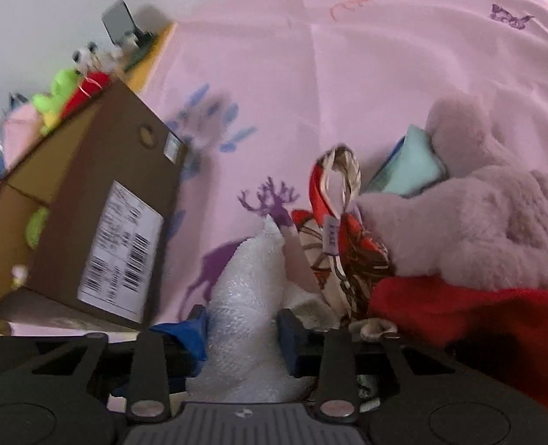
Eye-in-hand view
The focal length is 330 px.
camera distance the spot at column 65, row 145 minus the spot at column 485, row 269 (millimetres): 223
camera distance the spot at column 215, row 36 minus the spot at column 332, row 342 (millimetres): 346
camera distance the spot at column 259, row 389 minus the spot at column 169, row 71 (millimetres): -321
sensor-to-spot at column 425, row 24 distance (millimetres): 247
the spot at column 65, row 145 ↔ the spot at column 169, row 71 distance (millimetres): 211
